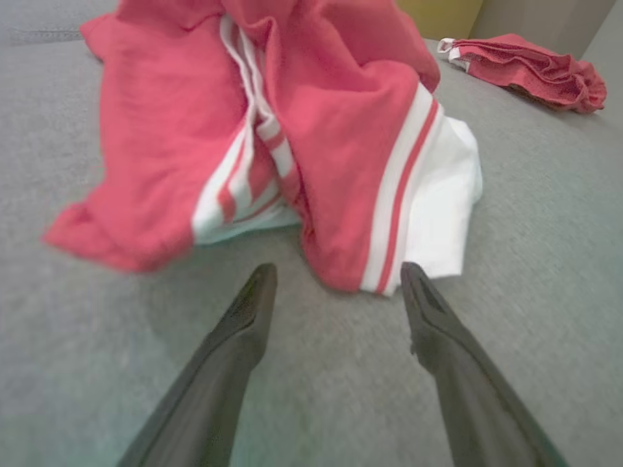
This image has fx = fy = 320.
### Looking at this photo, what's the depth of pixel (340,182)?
About 11.2 centimetres.

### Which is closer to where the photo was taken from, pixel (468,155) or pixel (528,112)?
Pixel (468,155).

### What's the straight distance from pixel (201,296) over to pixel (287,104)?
About 7.2 centimetres.

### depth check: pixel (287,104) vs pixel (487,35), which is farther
Pixel (487,35).

